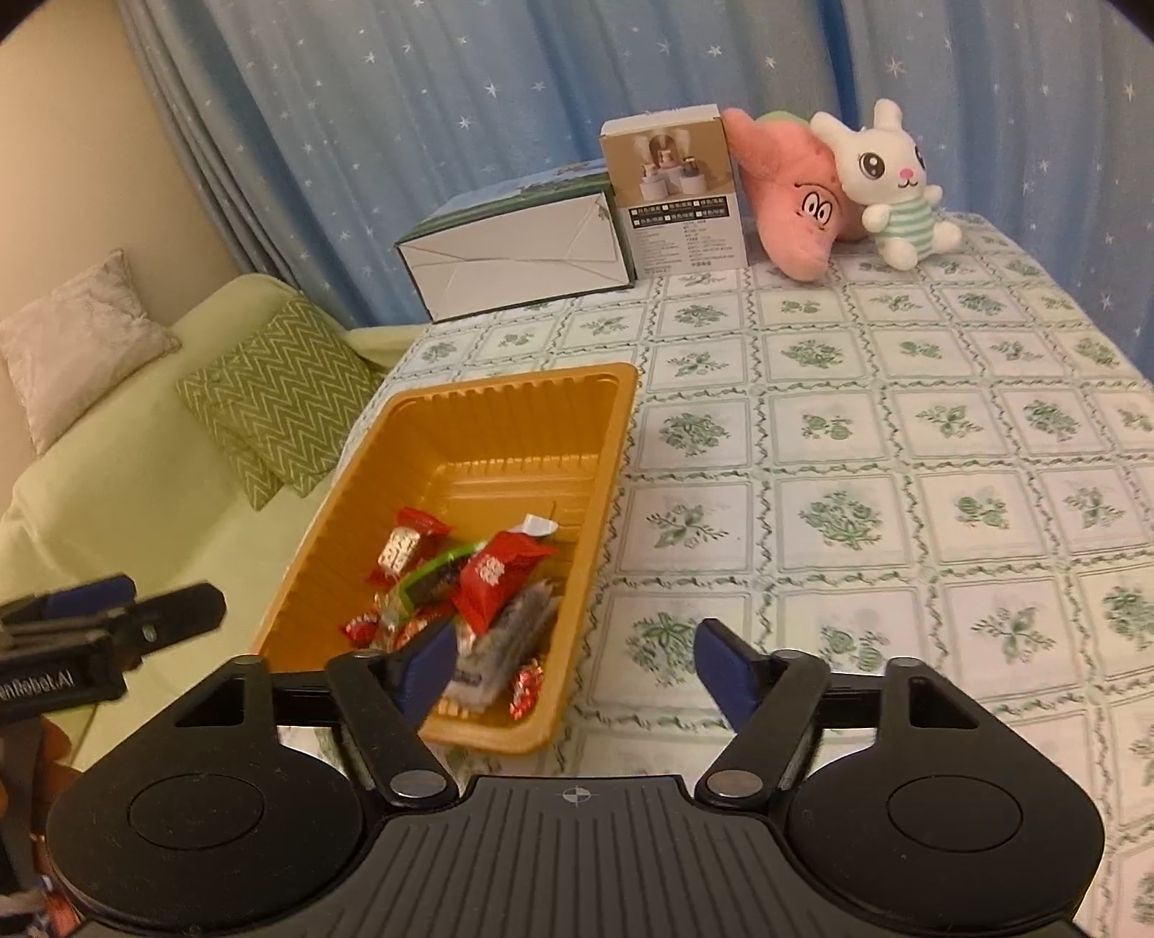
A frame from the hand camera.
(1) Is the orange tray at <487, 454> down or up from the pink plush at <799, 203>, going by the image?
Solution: down
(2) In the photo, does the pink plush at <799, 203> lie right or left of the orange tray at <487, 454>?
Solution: right
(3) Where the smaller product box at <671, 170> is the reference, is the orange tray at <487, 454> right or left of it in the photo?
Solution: left
